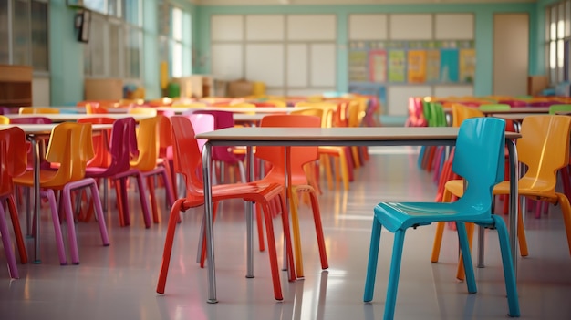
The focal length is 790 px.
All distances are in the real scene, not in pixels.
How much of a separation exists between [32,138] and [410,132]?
213 centimetres

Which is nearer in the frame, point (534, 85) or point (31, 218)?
point (31, 218)

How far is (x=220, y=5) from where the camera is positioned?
21.2m

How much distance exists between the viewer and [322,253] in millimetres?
4047

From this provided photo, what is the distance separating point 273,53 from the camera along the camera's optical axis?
2141 centimetres

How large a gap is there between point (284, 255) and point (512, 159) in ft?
4.48

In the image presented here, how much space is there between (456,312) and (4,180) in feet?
7.32

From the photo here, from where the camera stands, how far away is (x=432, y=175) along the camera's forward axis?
27.7 feet

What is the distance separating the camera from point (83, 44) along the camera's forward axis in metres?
12.7

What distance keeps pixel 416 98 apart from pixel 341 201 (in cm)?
567

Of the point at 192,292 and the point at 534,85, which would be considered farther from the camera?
the point at 534,85

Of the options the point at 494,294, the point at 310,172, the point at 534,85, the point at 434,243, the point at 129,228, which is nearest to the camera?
the point at 494,294

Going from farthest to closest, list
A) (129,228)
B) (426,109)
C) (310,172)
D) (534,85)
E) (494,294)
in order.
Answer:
(534,85) → (426,109) → (310,172) → (129,228) → (494,294)

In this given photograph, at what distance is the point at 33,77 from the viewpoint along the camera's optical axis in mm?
11141

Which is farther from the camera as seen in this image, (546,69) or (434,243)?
(546,69)

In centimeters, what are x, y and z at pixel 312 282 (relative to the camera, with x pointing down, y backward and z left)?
(58, -376, -13)

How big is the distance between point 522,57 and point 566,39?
10.8ft

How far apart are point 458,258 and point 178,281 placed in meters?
1.51

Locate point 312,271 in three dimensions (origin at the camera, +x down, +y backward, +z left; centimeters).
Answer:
(56, -398, -13)

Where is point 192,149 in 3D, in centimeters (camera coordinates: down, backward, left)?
(-5, -383, 45)

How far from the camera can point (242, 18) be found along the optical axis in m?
21.3

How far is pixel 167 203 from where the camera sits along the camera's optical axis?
20.2ft

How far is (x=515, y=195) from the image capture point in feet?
10.8
